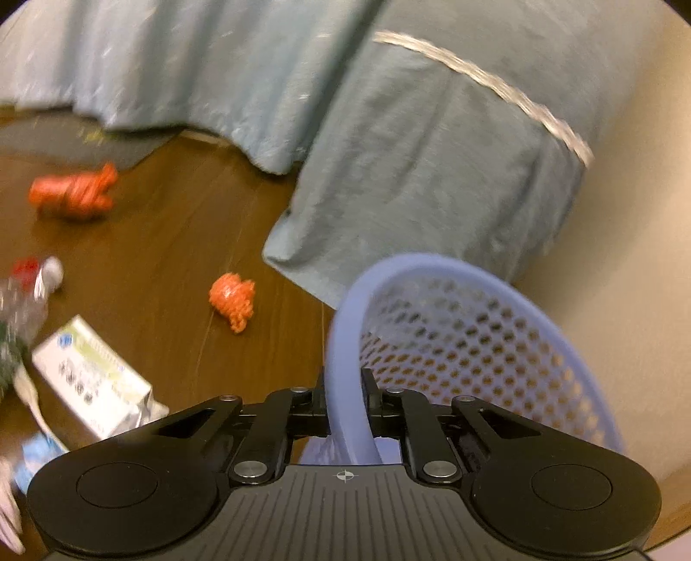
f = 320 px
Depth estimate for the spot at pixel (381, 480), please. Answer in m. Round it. 0.06 meters, roughly.
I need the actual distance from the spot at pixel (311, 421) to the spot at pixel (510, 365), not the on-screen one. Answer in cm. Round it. 20 centimeters or so.
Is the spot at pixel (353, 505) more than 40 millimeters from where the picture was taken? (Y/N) Y.
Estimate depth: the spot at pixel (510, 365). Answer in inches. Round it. Roughly 9 inches.
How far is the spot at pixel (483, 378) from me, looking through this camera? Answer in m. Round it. It's roughly 0.24 meters from the lens.
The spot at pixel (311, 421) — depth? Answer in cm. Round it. Around 9 centimeters.
